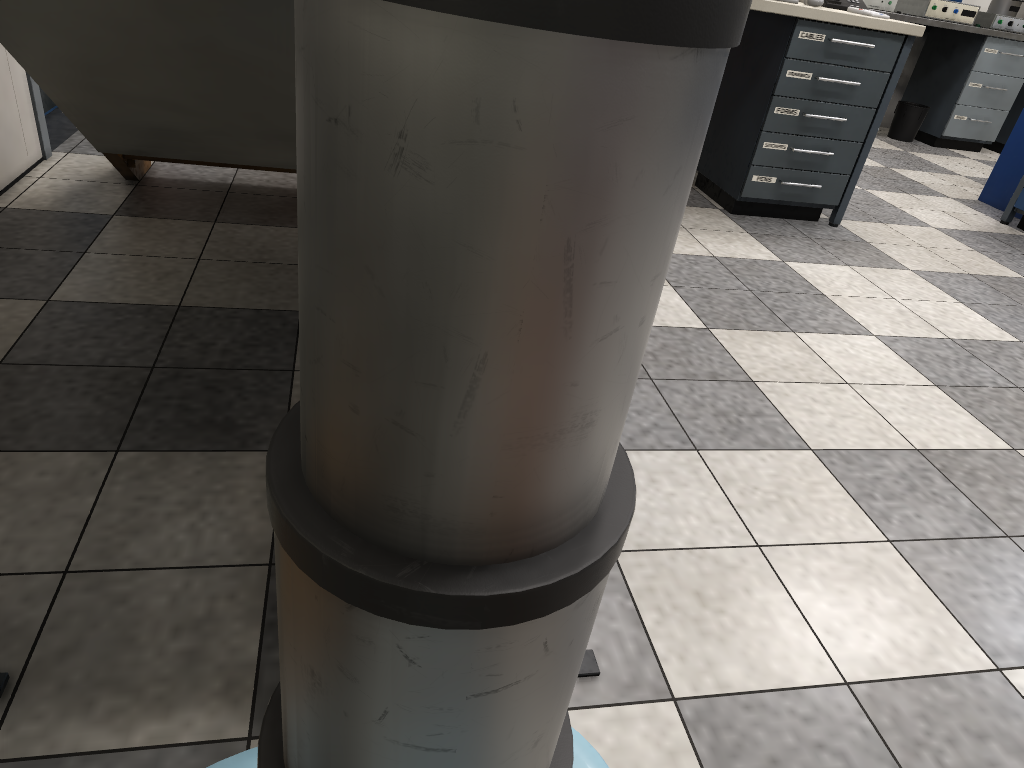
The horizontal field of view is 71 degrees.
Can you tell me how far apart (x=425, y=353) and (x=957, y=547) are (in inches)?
63.88

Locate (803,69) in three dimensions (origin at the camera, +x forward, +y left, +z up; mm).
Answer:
(2887, -1181, 1274)

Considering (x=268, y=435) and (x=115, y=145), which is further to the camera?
(x=115, y=145)

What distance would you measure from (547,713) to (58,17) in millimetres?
1777

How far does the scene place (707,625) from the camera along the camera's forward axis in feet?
3.922

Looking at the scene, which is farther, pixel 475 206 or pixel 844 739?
pixel 844 739

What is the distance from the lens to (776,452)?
166.6 centimetres

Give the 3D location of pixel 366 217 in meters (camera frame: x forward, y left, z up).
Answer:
(0.178, 0.036, 0.041)

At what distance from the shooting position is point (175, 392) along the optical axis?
4.998 ft

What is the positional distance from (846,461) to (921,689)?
2.053ft

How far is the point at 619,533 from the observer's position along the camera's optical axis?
25.4 cm

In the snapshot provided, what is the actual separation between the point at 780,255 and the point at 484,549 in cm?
291.9

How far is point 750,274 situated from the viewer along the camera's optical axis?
2.640 metres

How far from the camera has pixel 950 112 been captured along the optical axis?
5505mm

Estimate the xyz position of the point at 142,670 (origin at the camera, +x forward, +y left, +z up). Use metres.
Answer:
(0.982, 0.509, -0.395)

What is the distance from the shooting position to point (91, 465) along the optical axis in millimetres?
1302

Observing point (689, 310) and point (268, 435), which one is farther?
point (689, 310)

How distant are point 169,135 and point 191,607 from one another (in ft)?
5.152

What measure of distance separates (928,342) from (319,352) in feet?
8.432

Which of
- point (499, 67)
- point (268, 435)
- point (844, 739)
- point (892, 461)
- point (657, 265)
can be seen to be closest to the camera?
point (499, 67)

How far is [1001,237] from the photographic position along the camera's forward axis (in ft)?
11.880

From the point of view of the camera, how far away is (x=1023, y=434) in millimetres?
1912

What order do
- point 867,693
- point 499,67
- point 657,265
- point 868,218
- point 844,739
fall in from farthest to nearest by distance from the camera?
point 868,218 > point 867,693 > point 844,739 > point 657,265 > point 499,67
